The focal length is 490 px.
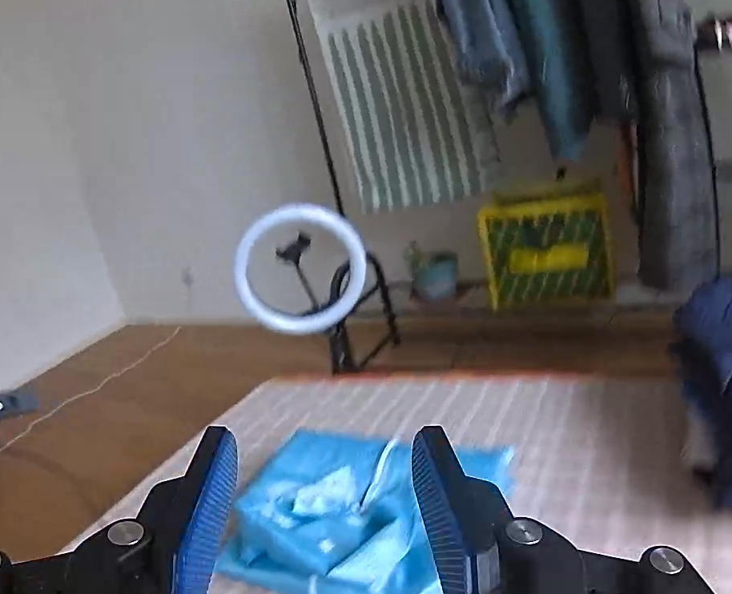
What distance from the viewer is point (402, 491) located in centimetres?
52.5

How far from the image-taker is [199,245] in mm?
2414

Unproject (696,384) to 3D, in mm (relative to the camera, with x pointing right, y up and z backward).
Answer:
(399, -100, -489)

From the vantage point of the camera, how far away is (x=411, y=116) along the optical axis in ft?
4.174

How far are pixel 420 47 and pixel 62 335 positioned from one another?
262.4 centimetres

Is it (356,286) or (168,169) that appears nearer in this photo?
(356,286)

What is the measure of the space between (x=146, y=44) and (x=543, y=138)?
77.15 inches

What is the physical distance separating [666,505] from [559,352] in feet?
3.344

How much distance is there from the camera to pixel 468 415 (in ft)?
2.392

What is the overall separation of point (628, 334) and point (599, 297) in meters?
0.356

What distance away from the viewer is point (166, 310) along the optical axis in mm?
2751

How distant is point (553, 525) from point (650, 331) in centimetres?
116.4

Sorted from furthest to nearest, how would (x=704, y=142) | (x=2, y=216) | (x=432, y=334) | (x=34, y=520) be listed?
(x=2, y=216) → (x=432, y=334) → (x=34, y=520) → (x=704, y=142)

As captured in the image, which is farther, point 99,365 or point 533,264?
point 99,365

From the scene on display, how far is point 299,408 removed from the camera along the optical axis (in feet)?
2.905

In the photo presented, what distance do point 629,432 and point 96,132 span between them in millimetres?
2979

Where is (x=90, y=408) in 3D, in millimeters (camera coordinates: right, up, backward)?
(-1189, -481, -1857)

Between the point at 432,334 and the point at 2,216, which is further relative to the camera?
the point at 2,216

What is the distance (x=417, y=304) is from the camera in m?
1.463

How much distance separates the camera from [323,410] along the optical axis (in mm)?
858

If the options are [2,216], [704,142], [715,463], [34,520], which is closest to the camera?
[715,463]

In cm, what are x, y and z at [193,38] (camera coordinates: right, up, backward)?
(-76.3, 119.1, -192.7)

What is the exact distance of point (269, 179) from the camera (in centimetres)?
204.3
